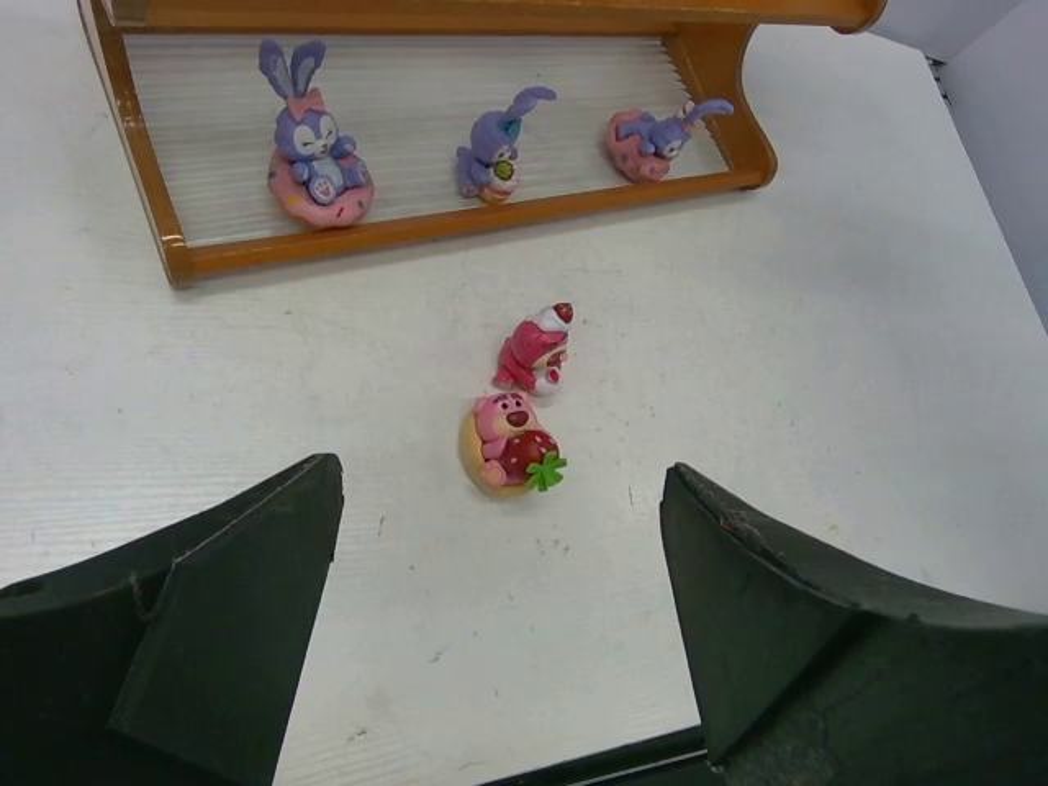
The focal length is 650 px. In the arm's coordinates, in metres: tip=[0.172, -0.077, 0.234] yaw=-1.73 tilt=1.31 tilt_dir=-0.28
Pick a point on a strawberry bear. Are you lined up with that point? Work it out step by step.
Strawberry bear: pixel (513, 446)
Spot straight below the gripper: (348, 583)
Gap right in the picture ≈ 0.075 m
Gap up in the picture ≈ 0.074 m
Picture right, in the arm's axes = (cos(yaw), sin(yaw)) = (cos(-1.73), sin(-1.73)) = (-0.159, -0.987)
Picture up, in the arm's axes = (-sin(yaw), cos(yaw)) = (0.987, -0.159)
Move = gap right * picture right + gap up * picture up = 0.075 * (-0.159, -0.987) + 0.074 * (0.987, -0.159) = (0.061, -0.086) m
New position = tip + move = (0.172, -0.077) + (0.061, -0.086) = (0.233, -0.163) m
Length of the move = sqrt(0.061^2 + (-0.086)^2) = 0.105 m
Lined up (within 0.02 m)? 0.105 >= 0.02, so no
